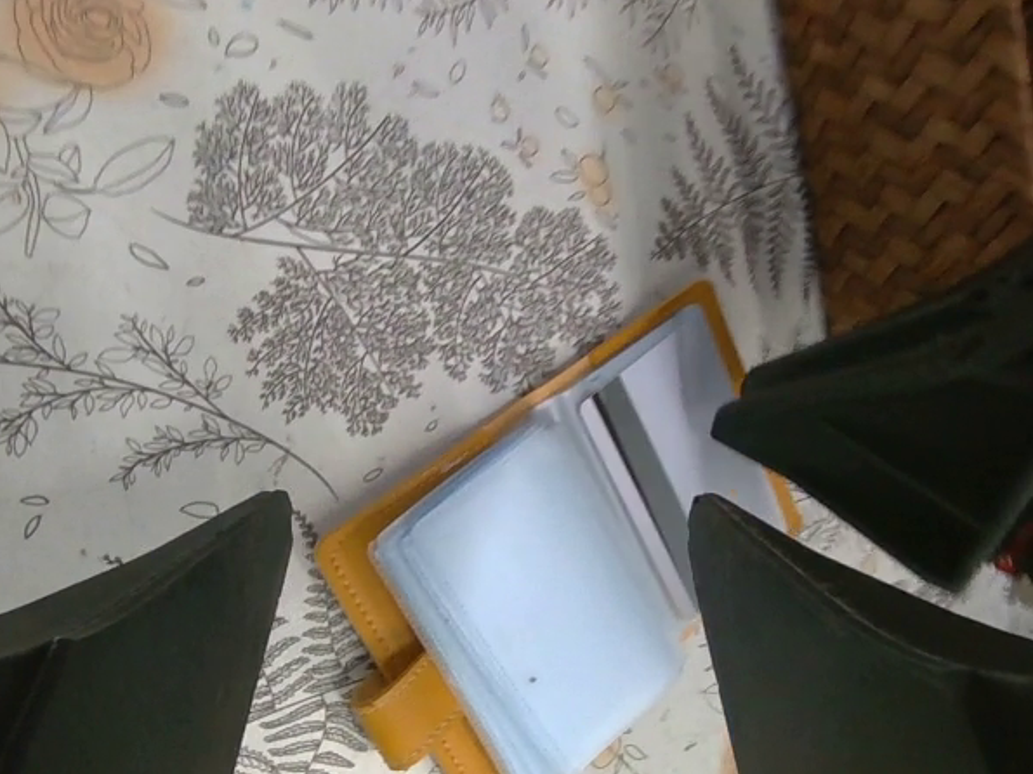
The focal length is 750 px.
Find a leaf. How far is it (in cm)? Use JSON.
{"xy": [138, 163], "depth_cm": 16.7}
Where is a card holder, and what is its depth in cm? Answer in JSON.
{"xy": [450, 583], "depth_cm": 19.5}
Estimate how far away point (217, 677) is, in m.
0.111
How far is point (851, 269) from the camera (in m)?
0.280
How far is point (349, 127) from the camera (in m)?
0.193
